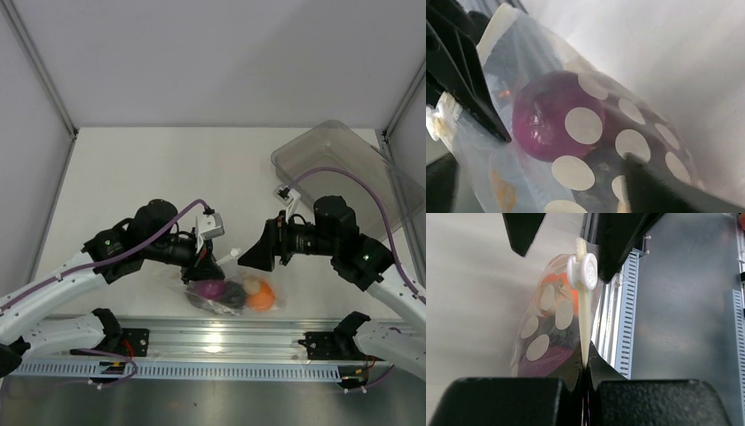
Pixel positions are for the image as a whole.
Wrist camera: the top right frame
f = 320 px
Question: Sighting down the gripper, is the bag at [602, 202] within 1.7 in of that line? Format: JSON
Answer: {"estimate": false}

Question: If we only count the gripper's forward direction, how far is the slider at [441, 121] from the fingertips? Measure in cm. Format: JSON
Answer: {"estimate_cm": 4}

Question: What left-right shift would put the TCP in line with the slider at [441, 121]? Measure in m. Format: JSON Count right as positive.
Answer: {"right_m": -0.06}

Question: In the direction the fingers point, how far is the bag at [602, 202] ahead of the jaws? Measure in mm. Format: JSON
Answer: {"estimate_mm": 19}

